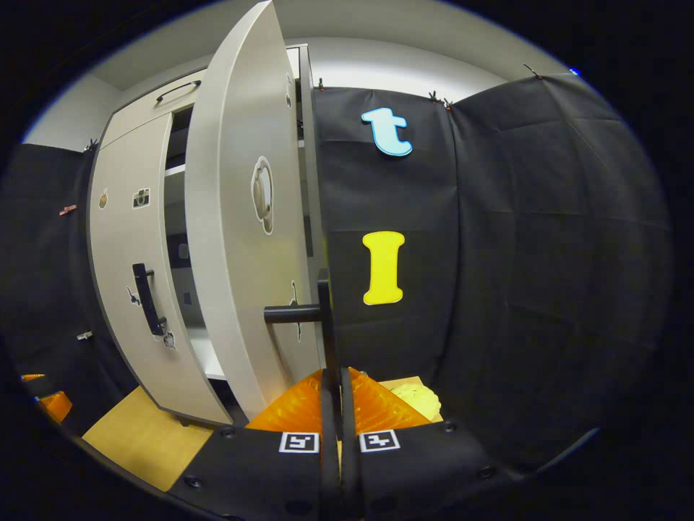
what depth is pixel (215, 113) at
Use centimeters. A rough figure will do. Say it as you would aloud. six centimetres
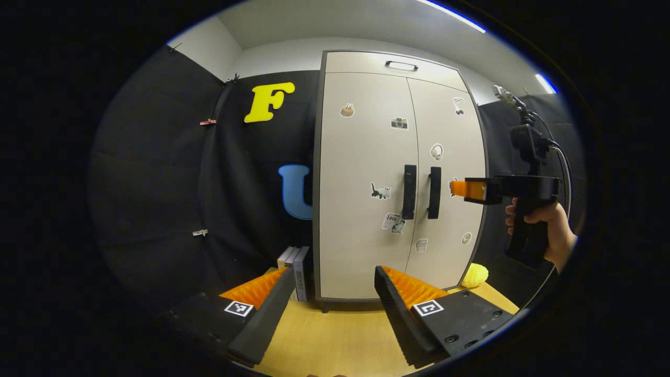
what depth is pixel (303, 152) at
Use centimeters. A rough figure will do. Say it as you would aloud. eighty-three centimetres
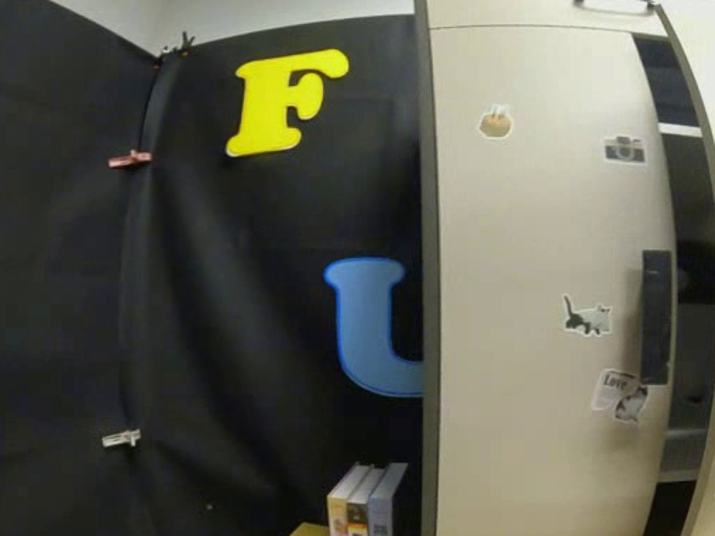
what depth is pixel (143, 270) at
Use centimeters. A rough figure will do. Say it as you would aloud. ninety-two centimetres
